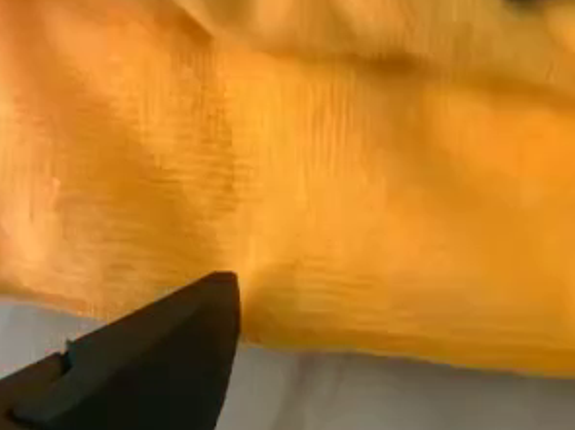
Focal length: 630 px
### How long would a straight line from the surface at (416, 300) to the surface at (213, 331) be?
Close to 0.033 meters.

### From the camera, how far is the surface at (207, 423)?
Roughly 0.097 meters from the viewpoint.

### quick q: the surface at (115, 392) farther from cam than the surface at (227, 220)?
No.

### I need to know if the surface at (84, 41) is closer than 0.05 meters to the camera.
No.

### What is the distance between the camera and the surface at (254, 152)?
It's 0.111 meters away.

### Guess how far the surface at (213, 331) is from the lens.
Looks like 0.098 meters.

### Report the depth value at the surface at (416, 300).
The camera is 0.104 meters from the surface at (416, 300).

